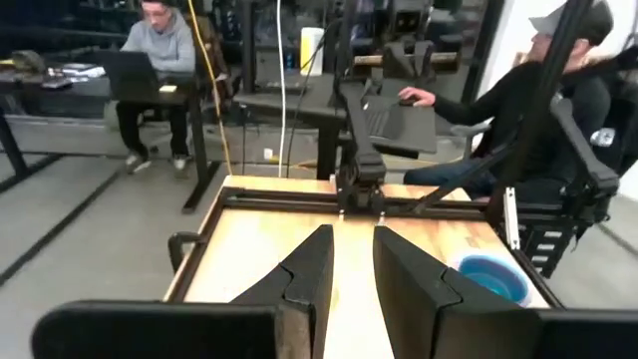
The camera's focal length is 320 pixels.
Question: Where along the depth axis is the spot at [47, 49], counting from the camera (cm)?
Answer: 294.3 cm.

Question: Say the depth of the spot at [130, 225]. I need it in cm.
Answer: 205.7 cm.

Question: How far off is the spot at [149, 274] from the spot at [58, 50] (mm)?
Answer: 2610 mm.

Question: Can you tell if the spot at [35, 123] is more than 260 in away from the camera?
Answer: No.

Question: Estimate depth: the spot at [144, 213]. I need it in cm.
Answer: 216.7 cm.

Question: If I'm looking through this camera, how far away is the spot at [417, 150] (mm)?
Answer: 1133 mm.

